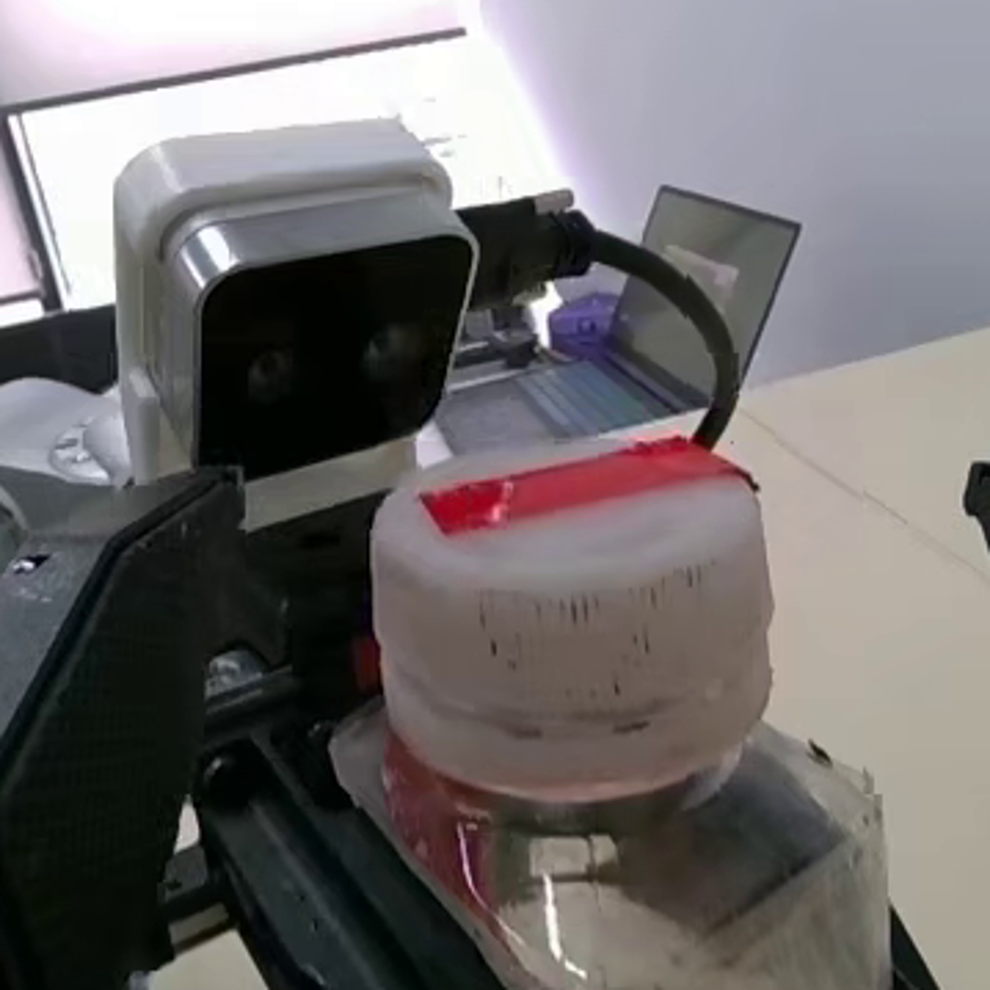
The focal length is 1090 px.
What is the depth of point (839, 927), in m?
0.103
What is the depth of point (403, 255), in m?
0.140
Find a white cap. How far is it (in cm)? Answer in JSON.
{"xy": [574, 652], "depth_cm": 9.3}
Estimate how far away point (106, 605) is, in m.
0.072
